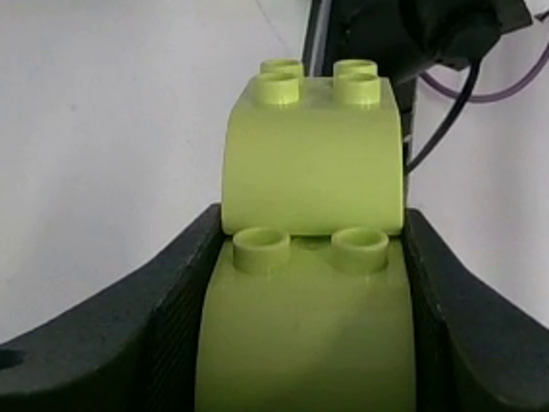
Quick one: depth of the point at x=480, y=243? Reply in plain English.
That's 609 millimetres.
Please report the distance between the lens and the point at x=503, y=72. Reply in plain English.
Around 727 millimetres.
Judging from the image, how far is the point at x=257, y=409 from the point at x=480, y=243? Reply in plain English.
Approximately 529 millimetres.
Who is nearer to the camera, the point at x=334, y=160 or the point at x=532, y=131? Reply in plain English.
The point at x=334, y=160, by the look of it.
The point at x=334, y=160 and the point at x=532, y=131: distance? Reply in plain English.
Close to 652 millimetres.
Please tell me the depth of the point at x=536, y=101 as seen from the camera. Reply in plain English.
Around 758 millimetres.
